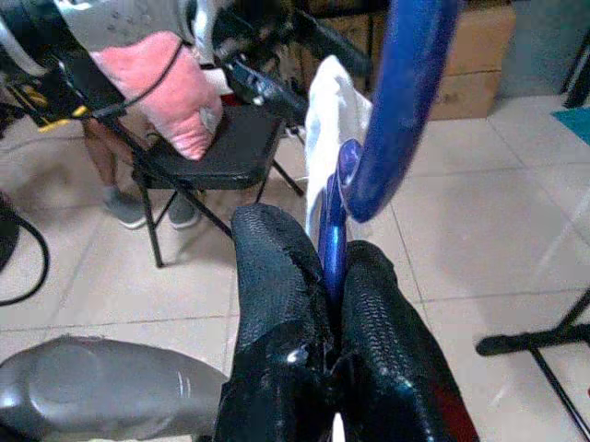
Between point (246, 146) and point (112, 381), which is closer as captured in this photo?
point (112, 381)

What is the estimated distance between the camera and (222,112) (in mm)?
1051

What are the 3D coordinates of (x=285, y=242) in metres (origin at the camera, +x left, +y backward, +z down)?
(0.002, -0.076, 0.005)

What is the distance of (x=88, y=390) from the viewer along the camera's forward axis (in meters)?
0.305

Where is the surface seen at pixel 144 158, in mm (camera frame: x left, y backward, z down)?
(352, -875, -134)

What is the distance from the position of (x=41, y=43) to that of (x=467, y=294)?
1.042 metres

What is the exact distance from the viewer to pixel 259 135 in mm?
951

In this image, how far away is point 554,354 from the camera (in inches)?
35.11

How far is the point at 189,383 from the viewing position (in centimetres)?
40.0

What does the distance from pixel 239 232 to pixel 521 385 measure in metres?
1.014

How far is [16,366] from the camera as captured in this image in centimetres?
28.7

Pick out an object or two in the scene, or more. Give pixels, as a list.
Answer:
- hanger (405, 101)

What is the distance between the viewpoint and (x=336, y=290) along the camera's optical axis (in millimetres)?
73

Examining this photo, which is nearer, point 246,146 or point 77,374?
point 77,374

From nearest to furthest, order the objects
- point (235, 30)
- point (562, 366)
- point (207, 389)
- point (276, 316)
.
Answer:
1. point (276, 316)
2. point (235, 30)
3. point (207, 389)
4. point (562, 366)

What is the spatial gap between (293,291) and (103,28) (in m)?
0.296

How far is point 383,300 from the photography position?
0.220ft
